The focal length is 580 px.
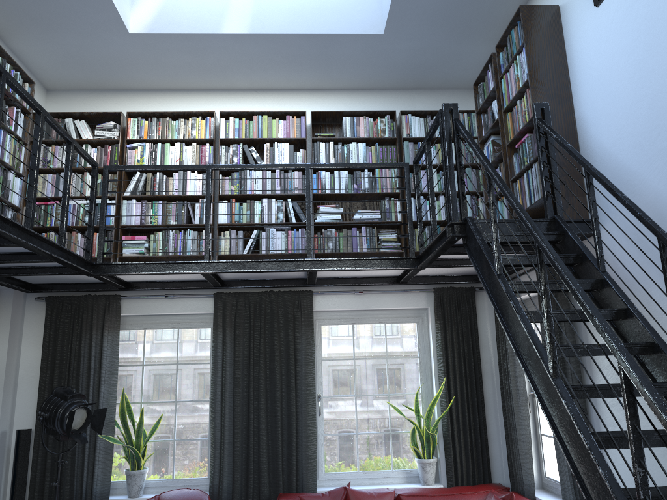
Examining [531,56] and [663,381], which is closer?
[663,381]

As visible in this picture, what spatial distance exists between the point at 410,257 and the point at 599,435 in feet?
8.67

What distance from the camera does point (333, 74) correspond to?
5.81 m

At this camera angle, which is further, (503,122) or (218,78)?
(218,78)

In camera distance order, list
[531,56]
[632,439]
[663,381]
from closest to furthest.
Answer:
1. [632,439]
2. [663,381]
3. [531,56]

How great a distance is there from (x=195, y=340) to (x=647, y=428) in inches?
153

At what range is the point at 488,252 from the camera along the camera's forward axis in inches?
127

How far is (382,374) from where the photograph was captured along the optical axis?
219 inches

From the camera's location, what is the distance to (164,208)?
5452 mm

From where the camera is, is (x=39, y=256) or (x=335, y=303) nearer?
(x=39, y=256)

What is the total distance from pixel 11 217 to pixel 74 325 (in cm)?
119

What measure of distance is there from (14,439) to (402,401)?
3.53 metres

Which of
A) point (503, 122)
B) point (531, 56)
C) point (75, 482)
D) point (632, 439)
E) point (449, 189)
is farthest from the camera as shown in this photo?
point (75, 482)

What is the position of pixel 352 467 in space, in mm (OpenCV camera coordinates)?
(178, 2234, 5350)

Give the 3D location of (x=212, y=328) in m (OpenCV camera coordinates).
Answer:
(-1.17, 0.98, 5.58)

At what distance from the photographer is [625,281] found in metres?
3.38

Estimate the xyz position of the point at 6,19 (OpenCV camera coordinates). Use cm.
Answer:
(-271, -171, 478)

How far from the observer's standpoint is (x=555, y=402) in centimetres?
239

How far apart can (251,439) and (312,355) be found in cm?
91

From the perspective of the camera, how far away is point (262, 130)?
18.6 feet

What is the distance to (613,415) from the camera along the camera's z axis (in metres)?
1.95

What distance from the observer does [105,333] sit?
17.5ft

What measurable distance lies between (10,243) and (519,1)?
419cm
